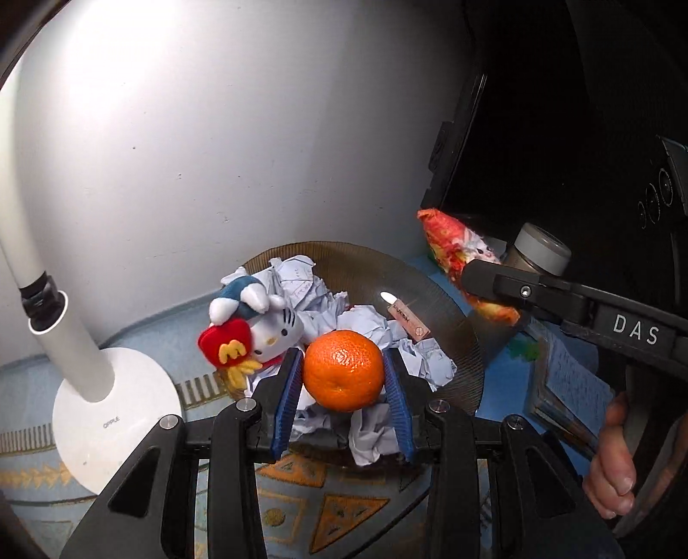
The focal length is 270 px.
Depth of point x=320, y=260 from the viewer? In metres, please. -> Roughly 0.338 m
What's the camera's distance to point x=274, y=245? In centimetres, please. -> Roughly 29.9 cm
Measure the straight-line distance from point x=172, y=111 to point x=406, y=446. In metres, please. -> Roughly 0.250 m
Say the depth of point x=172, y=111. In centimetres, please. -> Roughly 14.0 cm
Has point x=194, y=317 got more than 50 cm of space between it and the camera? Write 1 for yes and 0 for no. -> 0
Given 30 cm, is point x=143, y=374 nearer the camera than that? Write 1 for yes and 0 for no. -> 1
